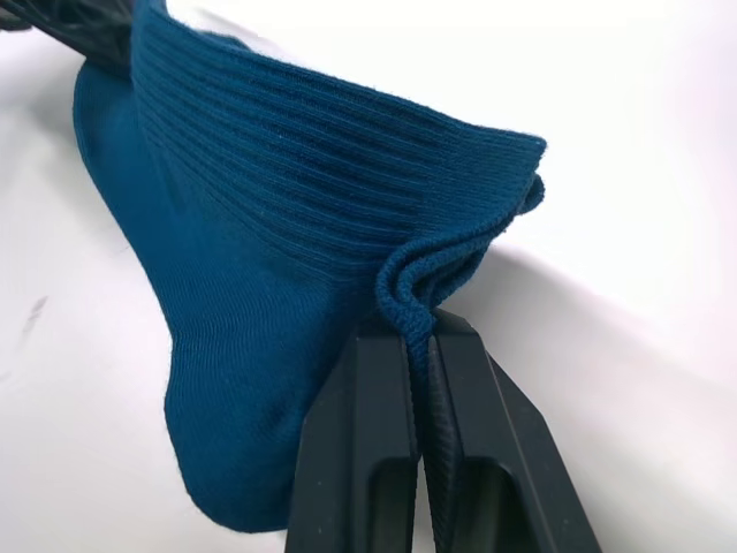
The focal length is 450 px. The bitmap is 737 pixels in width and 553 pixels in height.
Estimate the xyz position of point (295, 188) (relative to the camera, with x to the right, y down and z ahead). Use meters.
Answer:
(-0.014, -0.017, 0.088)

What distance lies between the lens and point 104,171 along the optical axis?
165 mm

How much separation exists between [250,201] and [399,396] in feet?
0.178

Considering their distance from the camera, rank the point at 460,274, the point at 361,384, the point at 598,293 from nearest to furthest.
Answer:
the point at 361,384, the point at 460,274, the point at 598,293

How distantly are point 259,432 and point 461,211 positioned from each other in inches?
2.31

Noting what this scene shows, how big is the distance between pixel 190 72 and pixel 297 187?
41 millimetres

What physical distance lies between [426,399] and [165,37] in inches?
4.04

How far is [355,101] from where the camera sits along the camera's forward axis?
0.260 feet

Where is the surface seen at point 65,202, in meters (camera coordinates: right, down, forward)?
(-0.142, -0.033, 0.209)

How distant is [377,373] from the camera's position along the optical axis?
0.067 metres

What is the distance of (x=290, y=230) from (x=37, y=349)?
0.455 feet

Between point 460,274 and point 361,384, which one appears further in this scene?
point 460,274

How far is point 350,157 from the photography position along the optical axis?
0.273ft

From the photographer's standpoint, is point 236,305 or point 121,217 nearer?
point 236,305

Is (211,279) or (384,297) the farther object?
(211,279)

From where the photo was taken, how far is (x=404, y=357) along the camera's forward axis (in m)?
0.070

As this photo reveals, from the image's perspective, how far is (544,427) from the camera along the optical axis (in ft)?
0.210

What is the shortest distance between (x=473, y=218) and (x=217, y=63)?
0.062 m

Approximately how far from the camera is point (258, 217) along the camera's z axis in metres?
0.096

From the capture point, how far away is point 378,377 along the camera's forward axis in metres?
0.066

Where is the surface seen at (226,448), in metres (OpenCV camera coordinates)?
(-0.028, 0.034, 0.089)

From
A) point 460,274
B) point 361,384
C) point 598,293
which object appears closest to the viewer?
point 361,384

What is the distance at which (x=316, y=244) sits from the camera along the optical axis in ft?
0.295
